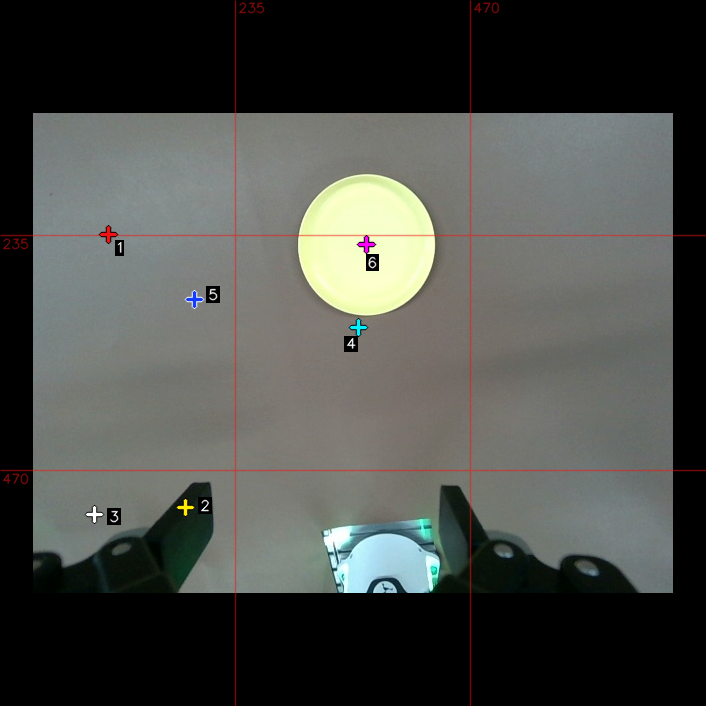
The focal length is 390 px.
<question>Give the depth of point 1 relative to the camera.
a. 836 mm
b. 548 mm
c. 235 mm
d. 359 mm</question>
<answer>b. 548 mm</answer>
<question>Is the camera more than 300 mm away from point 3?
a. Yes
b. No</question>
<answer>a. Yes</answer>
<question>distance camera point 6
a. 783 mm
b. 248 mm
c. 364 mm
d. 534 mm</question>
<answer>d. 534 mm</answer>
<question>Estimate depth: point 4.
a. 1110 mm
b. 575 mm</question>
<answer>b. 575 mm</answer>
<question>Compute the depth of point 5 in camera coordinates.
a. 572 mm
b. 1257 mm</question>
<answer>a. 572 mm</answer>
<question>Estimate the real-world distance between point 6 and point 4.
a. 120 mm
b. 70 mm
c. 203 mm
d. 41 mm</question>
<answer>a. 120 mm</answer>
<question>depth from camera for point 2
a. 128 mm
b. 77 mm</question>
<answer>a. 128 mm</answer>
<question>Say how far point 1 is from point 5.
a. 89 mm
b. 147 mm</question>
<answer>b. 147 mm</answer>
